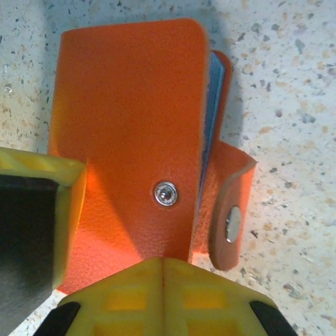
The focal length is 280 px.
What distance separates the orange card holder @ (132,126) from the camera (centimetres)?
9.0 centimetres
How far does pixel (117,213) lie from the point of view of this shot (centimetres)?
9.2 centimetres
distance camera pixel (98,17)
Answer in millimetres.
116 millimetres
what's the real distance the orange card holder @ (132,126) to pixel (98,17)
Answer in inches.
2.4 inches
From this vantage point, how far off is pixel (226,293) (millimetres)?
68 millimetres
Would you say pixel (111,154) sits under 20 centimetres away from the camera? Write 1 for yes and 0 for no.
1
